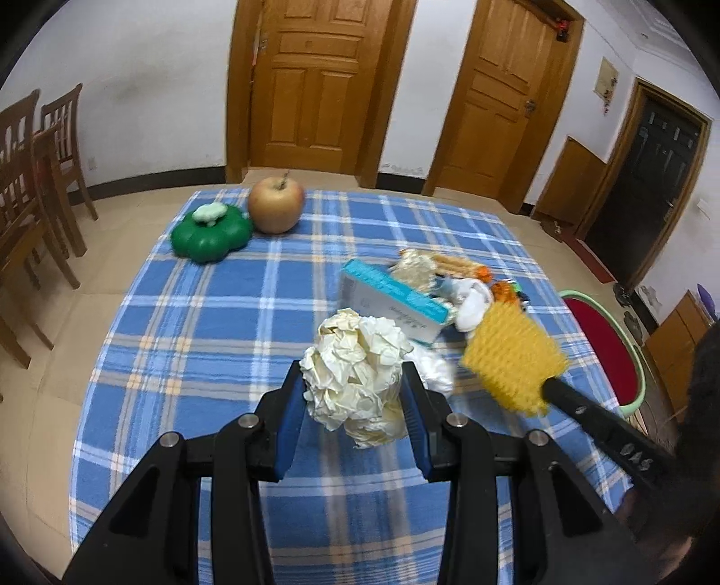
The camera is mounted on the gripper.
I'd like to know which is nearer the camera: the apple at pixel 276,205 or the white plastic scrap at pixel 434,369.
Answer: Between the white plastic scrap at pixel 434,369 and the apple at pixel 276,205, the nearer to the camera turns out to be the white plastic scrap.
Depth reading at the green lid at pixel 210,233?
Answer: The range from the camera to the green lid at pixel 210,233 is 255 millimeters.
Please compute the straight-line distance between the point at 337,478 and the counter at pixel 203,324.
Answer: The estimated distance from the counter at pixel 203,324 to the point at 337,478 is 160 millimeters.
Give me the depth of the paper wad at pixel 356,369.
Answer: The distance between the lens and the paper wad at pixel 356,369 is 104 millimeters.
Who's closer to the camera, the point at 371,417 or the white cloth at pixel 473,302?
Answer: Comparing the point at 371,417 and the white cloth at pixel 473,302, the smaller distance from the camera belongs to the point at 371,417.
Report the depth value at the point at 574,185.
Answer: Looking through the camera, the point at 574,185 is about 1824 millimeters away.
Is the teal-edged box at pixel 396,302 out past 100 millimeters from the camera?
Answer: yes
